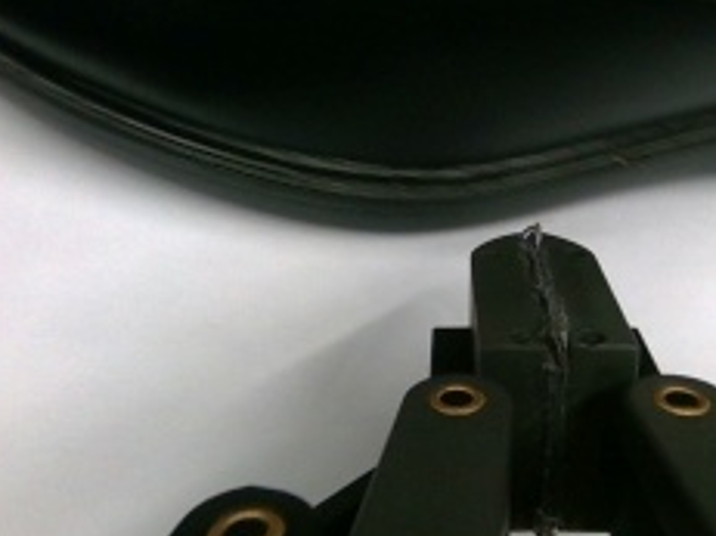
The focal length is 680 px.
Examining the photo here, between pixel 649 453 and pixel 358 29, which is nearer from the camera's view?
pixel 649 453

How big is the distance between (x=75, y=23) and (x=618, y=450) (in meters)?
0.121

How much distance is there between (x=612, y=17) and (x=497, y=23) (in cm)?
1.9

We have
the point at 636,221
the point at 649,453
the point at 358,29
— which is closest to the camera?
the point at 649,453

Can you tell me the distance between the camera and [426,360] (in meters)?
0.144

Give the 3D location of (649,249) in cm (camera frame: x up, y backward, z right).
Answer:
(0.4, -15.0, 6.8)

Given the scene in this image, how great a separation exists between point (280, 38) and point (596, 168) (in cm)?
6.7

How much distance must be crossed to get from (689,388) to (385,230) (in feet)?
0.305

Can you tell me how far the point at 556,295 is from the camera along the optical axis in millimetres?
85

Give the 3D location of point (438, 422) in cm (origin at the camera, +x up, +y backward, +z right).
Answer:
(-1.6, -6.9, 0.8)

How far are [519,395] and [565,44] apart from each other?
65 mm

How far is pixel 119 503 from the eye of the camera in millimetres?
140

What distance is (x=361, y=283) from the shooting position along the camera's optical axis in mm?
153

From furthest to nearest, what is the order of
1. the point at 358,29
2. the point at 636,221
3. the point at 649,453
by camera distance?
the point at 636,221
the point at 358,29
the point at 649,453

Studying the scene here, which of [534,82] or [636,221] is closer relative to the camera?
[534,82]

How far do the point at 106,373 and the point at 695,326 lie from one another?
127 millimetres

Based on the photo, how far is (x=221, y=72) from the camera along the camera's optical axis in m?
0.130

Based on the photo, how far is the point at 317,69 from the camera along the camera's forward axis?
125 mm

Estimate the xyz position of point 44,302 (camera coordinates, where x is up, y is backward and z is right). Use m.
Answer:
(-0.007, -0.160, -0.067)

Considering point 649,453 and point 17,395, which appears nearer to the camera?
point 649,453

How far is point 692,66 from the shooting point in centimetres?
11.2

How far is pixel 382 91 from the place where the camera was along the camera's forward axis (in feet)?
0.409

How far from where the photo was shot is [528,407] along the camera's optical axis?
0.077 meters
